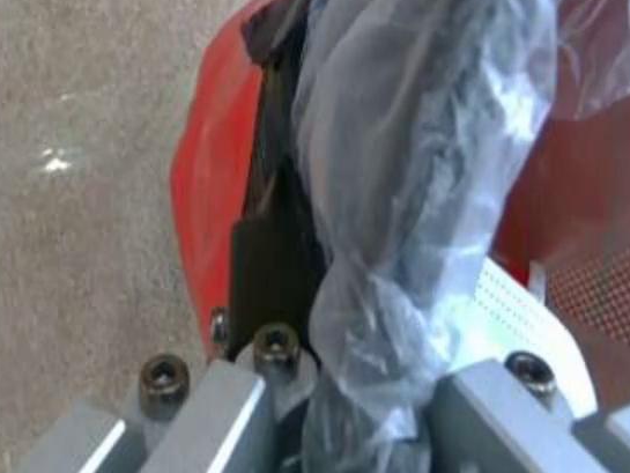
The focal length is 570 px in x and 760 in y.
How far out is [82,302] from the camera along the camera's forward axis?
0.35m

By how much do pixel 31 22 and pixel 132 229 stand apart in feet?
0.41

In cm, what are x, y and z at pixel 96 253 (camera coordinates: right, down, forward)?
(-14.2, 0.9, 35.5)

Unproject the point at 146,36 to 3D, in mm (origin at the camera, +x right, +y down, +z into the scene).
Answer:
(-121, -108, 391)

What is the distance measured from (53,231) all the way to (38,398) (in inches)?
3.06

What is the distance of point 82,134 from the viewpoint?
360 millimetres

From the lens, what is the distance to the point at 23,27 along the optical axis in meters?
0.35

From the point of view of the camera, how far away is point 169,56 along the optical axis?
398 millimetres

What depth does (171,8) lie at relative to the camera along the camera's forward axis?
0.40 meters

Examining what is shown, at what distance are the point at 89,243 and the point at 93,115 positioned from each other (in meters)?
0.07

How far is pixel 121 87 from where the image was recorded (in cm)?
37.8

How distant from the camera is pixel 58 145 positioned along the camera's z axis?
35.2cm

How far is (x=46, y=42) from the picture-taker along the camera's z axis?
0.36m

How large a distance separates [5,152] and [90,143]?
0.175 feet

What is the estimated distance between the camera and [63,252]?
0.34 m

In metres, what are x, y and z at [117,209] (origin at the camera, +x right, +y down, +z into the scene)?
(-0.133, -0.013, 0.366)
